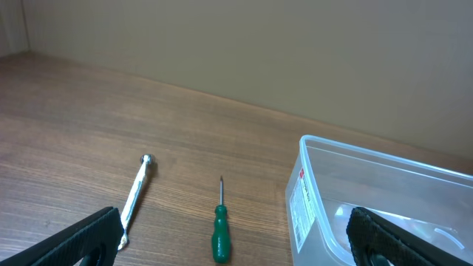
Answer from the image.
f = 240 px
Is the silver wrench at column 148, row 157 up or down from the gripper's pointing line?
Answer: down
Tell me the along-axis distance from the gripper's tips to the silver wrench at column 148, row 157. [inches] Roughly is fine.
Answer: 8 in
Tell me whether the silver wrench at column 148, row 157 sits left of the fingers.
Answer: yes
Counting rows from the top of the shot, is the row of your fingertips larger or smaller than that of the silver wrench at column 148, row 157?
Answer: larger
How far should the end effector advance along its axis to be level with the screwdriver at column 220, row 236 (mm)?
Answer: 115 mm
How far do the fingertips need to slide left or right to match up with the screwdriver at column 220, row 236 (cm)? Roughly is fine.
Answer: left 2 cm
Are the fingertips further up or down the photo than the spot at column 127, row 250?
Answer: up
